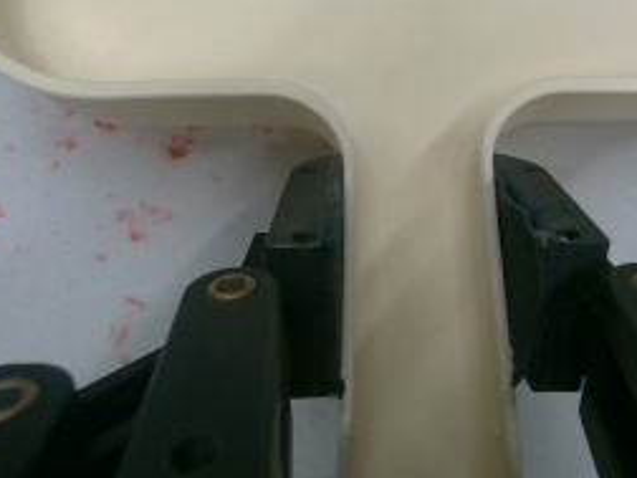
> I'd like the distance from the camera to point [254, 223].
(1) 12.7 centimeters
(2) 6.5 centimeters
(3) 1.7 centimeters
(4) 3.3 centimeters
1
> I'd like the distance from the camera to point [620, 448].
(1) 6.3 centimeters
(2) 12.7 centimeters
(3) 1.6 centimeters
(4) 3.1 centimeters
1
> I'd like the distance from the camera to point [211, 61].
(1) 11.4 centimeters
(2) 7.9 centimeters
1
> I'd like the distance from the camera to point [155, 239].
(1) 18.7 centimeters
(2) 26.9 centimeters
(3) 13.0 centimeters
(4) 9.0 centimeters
3
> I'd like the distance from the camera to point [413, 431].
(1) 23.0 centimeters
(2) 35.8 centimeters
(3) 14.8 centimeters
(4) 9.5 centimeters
4
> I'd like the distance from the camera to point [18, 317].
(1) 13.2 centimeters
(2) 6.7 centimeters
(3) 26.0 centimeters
1
